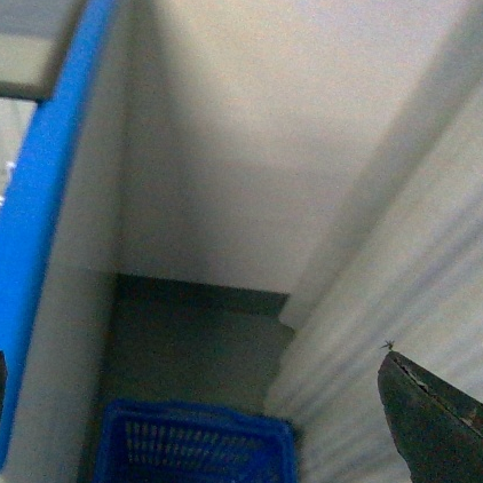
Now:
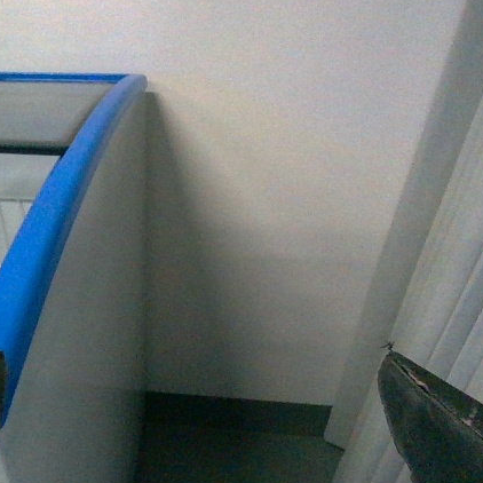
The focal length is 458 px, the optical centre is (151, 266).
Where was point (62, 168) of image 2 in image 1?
[47, 133]
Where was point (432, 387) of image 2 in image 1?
on the gripper
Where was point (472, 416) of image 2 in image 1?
on the gripper
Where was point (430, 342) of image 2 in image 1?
[393, 278]
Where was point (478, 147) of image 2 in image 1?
out of view
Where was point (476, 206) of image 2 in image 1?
[471, 165]
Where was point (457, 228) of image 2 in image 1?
[446, 178]
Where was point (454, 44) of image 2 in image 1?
out of view
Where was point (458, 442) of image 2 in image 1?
on the gripper
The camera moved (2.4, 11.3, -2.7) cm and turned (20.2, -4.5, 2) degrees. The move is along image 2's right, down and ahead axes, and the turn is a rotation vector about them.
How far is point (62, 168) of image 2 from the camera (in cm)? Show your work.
Match in image 1: (47, 133)
Lens distortion: small
With the camera's turn undone = (47, 133) rotated by (-20.2, 4.5, -2) degrees = (86, 302)
Disparity in y = 302 − 168 = 134 px
Pixels from centre = 302 − 266 = 36 px
Depth = (focal length × move down − pixels from centre × move ahead) ÷ disparity = (458 × 11.3 − 36 × (-2.7)) ÷ 134 = (5175.4 − (-97.2)) ÷ 134 = 5272.6 ÷ 134 = 39.3 cm
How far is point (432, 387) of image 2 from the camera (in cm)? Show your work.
Match in image 1: it moves with the camera, so can't triangulate
Depth by eye ≈ 8.4 cm
